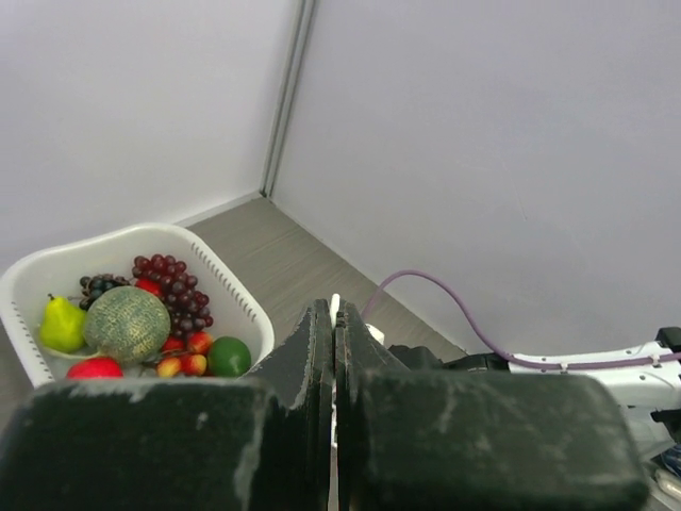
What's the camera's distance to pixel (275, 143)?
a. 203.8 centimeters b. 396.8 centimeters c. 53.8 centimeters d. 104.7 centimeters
d. 104.7 centimeters
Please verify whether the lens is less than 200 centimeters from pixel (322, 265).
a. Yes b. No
a. Yes
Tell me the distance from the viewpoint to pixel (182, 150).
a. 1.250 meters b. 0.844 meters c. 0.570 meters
b. 0.844 meters
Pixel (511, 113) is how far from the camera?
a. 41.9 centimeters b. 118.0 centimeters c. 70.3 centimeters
c. 70.3 centimeters
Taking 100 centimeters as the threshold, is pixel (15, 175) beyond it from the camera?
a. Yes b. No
b. No
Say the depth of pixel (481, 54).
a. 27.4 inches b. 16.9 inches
a. 27.4 inches
